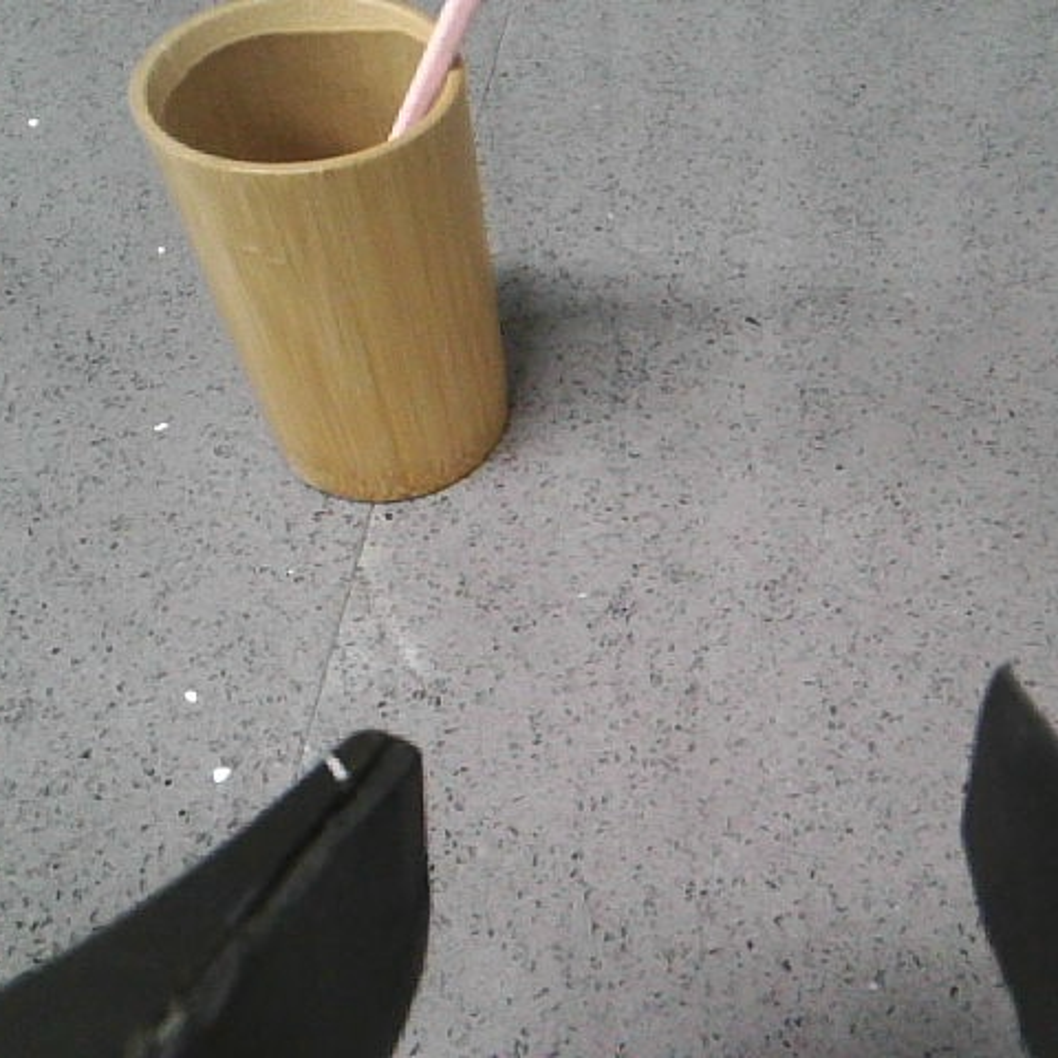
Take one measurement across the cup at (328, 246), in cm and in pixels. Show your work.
True size ~ 7.7 cm
Edges: (214, 296), (477, 182)
Apparent size = sqrt((477 - 214)**2 + (296 - 182)**2) = 287 px
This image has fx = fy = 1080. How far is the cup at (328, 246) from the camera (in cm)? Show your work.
Distance = focal length * true size / apparent size = 1080 * 7.7 / 287 = 29.0 cm
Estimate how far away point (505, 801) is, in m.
0.301
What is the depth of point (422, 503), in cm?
35.8
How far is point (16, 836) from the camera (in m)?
0.294
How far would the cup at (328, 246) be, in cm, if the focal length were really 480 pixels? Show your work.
Distance = focal length * true size / apparent size = 480 * 7.7 / 287 = 12.9 cm
